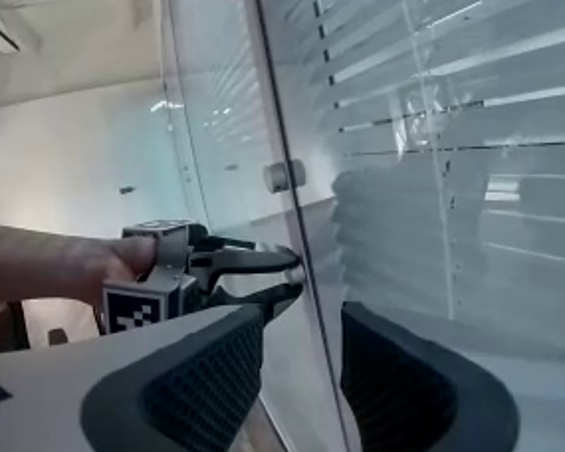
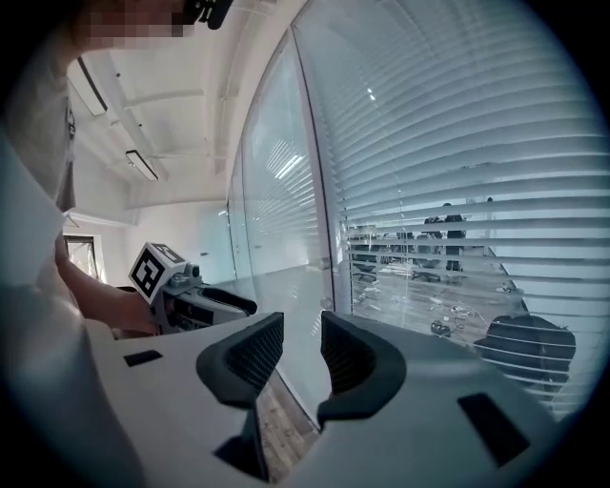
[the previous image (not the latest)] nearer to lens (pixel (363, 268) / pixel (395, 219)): pixel (395, 219)
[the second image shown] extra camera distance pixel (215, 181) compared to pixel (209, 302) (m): 3.699
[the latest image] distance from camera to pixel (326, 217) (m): 0.351
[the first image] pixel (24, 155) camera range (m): 3.504
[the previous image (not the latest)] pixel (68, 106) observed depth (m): 3.595
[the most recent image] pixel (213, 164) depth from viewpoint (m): 3.486
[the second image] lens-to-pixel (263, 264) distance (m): 0.954
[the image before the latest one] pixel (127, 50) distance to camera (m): 3.719
